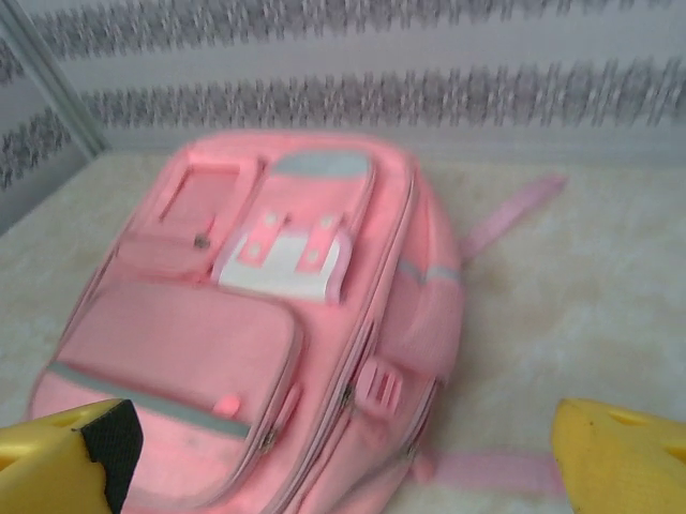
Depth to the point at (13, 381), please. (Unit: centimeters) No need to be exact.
About 46 centimeters from the camera.
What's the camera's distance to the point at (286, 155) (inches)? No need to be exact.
Depth: 17 inches.
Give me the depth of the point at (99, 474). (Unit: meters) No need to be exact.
0.08 meters from the camera.
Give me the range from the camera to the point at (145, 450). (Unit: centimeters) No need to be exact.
27 centimeters.
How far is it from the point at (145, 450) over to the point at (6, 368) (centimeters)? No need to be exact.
Around 33 centimeters.
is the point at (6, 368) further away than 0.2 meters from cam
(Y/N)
Y
